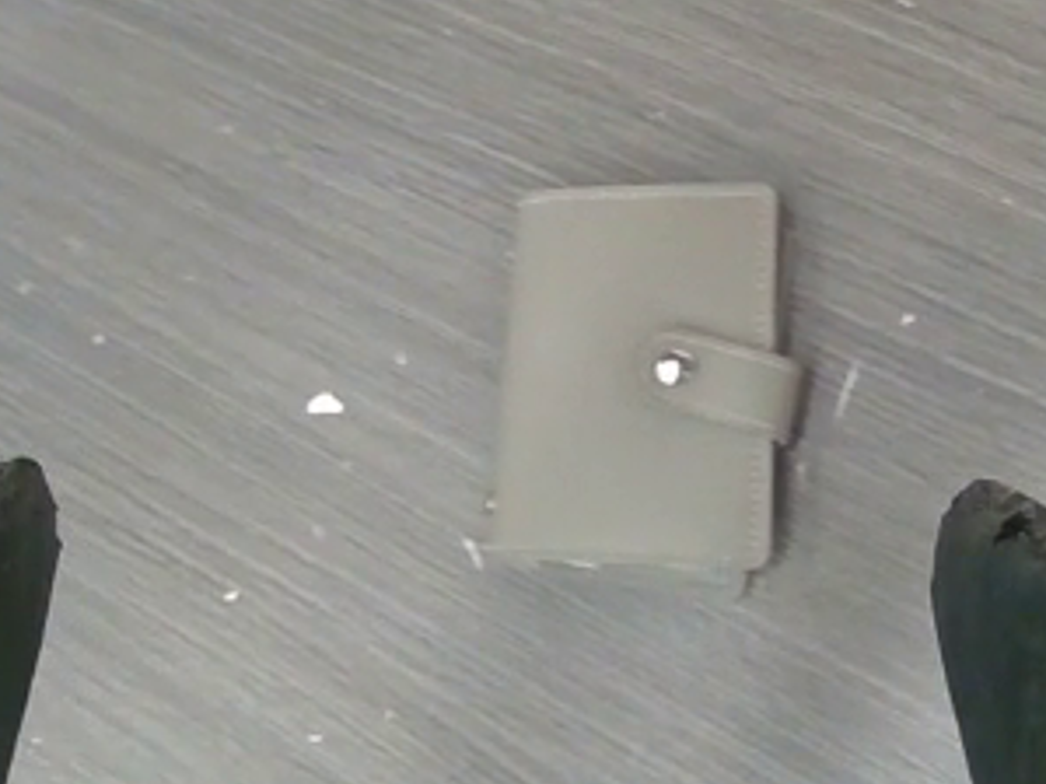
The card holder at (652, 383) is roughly 3.2 inches across.
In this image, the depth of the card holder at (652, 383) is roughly 15.9 inches.
